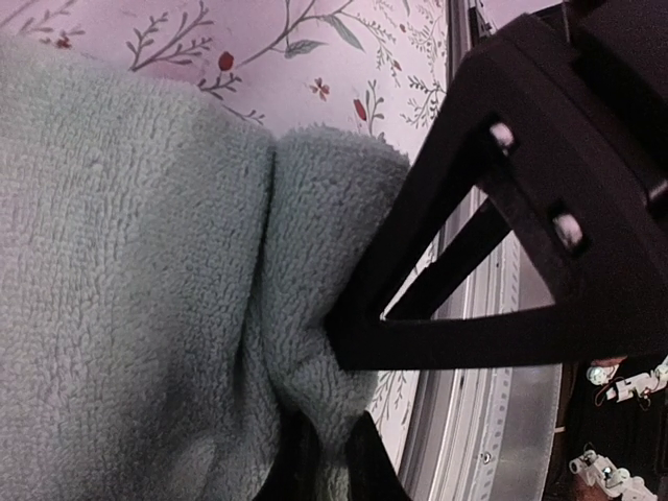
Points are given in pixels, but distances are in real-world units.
I'd like to know the distance between the spot at pixel (x=477, y=22) and the spot at pixel (x=319, y=60).
around 33.6 cm
I'd like to know the distance between the spot at pixel (x=158, y=227) and the spot at pixel (x=454, y=65).
around 28.6 cm
I'd like to know the distance between the spot at pixel (x=182, y=236) and the spot at pixel (x=194, y=31).
around 7.0 cm
please estimate depth for the spot at pixel (x=319, y=60)
around 13.8 cm
Depth-wise, which is further back, the spot at pixel (x=454, y=65) or the spot at pixel (x=158, y=227)?
the spot at pixel (x=454, y=65)
Estimate the camera's range to the spot at pixel (x=477, y=22).
around 34.7 cm
